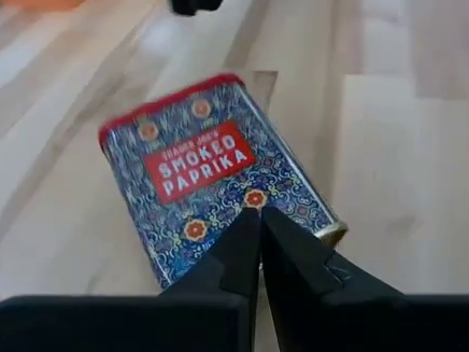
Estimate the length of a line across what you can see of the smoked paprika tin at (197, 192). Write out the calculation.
Real size: about 5.8 cm
Edges: (134, 219), (291, 152)
Apparent size = sqrt((291 - 134)^2 + (219 - 152)^2) = 171 px
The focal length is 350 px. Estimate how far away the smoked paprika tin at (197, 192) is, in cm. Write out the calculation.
Depth = focal length * real size / apparent size = 350 * 5.8 / 171 = 11.9 cm
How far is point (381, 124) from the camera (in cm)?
18.3
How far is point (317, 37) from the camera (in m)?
0.240
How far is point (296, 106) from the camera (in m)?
0.201
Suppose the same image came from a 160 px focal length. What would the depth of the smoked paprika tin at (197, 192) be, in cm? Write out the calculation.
Depth = focal length * real size / apparent size = 160 * 5.8 / 171 = 5.4 cm
